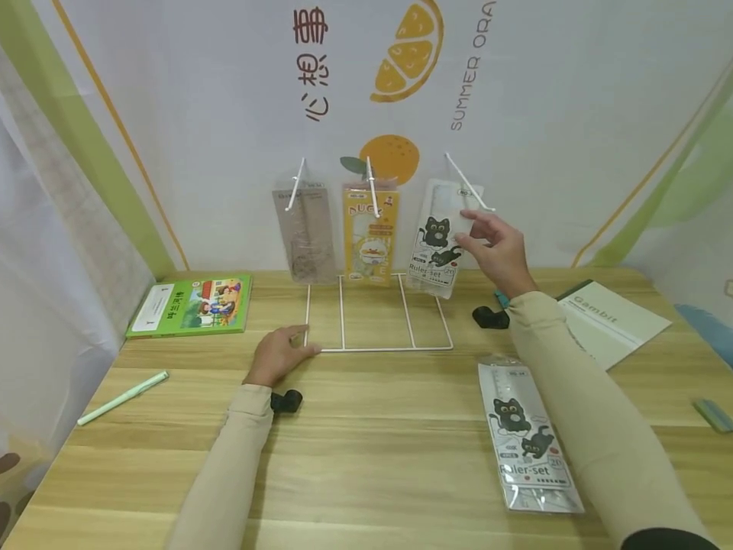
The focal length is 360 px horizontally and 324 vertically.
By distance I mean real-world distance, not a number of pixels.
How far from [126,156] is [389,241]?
425mm

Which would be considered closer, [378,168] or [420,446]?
[420,446]

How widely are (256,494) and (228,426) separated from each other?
104mm

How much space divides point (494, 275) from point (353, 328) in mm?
273

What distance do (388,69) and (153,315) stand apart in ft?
1.996

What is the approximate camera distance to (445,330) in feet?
2.164

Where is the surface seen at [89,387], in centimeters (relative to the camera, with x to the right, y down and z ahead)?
(-48.8, 22.2, 57.4)

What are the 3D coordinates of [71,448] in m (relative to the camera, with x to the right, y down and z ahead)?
(-0.419, 0.275, 0.459)

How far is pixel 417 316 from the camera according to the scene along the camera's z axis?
686 millimetres

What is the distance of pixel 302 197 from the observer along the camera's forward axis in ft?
1.739

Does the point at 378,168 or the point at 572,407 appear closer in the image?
the point at 572,407

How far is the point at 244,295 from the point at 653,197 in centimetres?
73.5

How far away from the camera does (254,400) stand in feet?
1.506

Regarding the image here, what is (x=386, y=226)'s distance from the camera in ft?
1.863

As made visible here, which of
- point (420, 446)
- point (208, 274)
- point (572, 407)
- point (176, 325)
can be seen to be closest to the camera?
point (572, 407)

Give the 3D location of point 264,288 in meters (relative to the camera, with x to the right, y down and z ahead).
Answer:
(-0.218, 0.031, 0.738)

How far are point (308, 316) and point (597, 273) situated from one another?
58.4cm

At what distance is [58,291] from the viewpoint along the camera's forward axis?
1.553 feet

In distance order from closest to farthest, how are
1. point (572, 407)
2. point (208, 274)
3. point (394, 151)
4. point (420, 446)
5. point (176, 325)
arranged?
point (572, 407), point (420, 446), point (394, 151), point (176, 325), point (208, 274)

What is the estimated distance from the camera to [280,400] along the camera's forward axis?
0.494 m

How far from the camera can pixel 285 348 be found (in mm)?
540

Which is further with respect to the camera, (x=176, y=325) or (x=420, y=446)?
(x=176, y=325)

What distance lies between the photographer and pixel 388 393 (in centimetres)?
56.4
